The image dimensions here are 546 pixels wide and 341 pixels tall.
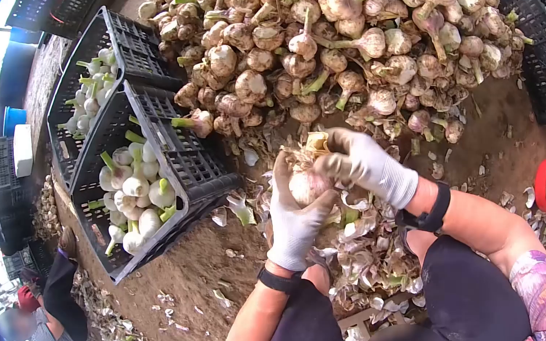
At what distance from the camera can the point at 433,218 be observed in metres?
0.224

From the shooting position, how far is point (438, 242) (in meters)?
0.258

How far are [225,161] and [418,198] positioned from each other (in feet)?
1.358

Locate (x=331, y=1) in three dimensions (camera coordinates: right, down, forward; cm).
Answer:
(7.7, -24.8, 25.1)

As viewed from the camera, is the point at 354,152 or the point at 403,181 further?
the point at 354,152

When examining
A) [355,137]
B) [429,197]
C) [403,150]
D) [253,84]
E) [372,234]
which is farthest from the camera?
[372,234]

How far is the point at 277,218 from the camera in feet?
0.952

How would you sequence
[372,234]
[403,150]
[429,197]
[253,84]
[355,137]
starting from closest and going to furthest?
[429,197] < [355,137] < [253,84] < [403,150] < [372,234]

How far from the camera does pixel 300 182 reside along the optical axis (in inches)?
11.47

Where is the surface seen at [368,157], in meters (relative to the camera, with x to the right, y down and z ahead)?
(0.112, -0.015, 0.248)

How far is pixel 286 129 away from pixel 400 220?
30.5 cm

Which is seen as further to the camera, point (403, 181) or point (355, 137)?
point (355, 137)

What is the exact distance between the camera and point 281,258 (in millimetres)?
279

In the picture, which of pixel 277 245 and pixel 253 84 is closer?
pixel 277 245

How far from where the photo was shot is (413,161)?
434mm

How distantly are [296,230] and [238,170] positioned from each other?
28.5cm

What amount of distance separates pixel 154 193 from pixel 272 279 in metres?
0.326

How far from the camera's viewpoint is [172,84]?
49.7 centimetres

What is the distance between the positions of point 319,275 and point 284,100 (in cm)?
36.6

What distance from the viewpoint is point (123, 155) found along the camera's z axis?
470mm

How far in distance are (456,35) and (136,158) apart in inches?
26.63

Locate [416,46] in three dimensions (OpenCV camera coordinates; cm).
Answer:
(25.2, -22.7, 29.8)

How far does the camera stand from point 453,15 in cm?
21.7
